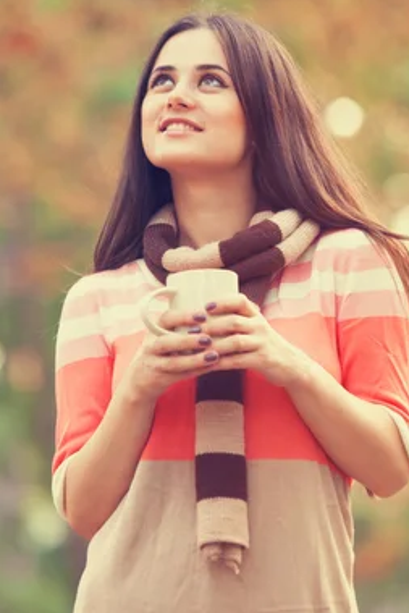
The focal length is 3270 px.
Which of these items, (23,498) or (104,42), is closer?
(104,42)

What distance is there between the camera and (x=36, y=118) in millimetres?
20243

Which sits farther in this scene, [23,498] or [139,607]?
[23,498]

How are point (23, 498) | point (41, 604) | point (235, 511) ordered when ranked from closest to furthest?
point (235, 511), point (41, 604), point (23, 498)

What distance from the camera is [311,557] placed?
16.5 feet

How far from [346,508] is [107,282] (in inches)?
25.7

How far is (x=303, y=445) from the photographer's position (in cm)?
510

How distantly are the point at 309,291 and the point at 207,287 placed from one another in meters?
0.44

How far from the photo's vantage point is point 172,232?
222 inches

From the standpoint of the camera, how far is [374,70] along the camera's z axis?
1942 centimetres

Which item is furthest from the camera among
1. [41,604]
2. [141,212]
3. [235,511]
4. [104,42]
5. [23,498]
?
[23,498]

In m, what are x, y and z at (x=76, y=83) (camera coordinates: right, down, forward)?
(-0.77, -1.34, 19.59)

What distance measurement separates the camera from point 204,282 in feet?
16.3

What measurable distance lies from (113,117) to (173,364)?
15064 mm

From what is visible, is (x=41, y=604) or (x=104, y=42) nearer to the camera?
(x=104, y=42)

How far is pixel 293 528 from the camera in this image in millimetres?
5035

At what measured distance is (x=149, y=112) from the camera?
5.66 meters

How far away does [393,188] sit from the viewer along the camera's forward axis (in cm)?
2216

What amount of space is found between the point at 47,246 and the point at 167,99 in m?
18.5

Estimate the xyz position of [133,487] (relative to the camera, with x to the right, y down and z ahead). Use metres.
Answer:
(-0.11, 0.29, 5.17)

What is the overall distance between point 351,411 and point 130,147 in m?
1.12

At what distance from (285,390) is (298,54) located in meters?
13.7

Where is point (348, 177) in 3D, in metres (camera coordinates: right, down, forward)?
(0.25, -0.23, 5.78)
